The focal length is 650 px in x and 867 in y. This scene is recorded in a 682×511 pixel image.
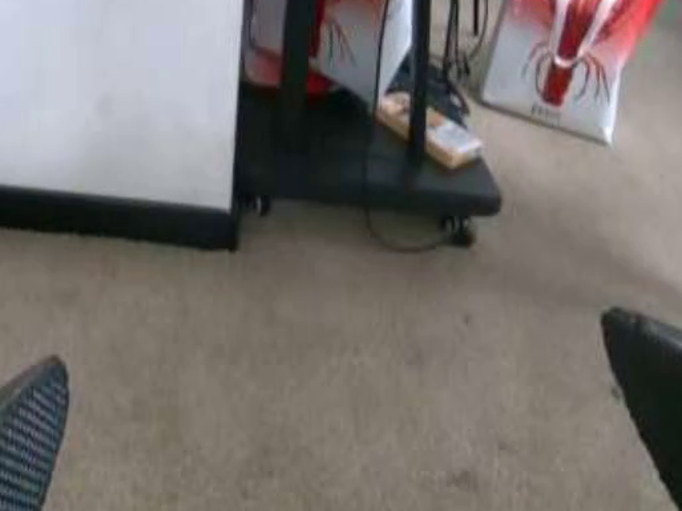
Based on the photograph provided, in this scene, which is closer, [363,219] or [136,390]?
[136,390]

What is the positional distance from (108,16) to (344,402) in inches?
17.66

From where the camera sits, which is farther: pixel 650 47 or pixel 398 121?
pixel 650 47

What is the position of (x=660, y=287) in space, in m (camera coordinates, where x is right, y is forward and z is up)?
(0.510, 1.087, -0.041)

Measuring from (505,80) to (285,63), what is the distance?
0.69m

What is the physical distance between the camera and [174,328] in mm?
781

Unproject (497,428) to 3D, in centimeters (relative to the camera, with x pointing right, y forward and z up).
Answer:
(18.5, 77.8, -15.5)

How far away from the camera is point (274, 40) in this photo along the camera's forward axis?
1.10 meters

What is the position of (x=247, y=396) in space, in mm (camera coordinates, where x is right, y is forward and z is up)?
(-106, 725, -122)

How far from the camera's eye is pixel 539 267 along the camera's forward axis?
3.468 feet

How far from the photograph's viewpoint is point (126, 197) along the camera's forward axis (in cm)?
86.3

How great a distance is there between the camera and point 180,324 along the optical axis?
0.79m

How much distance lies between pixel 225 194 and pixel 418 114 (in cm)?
31.9

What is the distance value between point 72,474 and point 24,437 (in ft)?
1.86

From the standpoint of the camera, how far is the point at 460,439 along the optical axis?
750 mm

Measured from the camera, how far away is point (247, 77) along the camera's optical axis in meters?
1.16

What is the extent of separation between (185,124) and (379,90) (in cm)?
37.5

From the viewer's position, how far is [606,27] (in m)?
1.37

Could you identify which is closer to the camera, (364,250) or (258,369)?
(258,369)

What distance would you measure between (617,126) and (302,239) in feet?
3.08

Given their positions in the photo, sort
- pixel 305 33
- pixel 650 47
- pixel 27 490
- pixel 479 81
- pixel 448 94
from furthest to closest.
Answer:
pixel 650 47, pixel 479 81, pixel 448 94, pixel 305 33, pixel 27 490

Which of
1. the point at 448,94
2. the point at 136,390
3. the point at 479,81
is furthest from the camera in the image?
the point at 479,81

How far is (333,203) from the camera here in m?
1.06
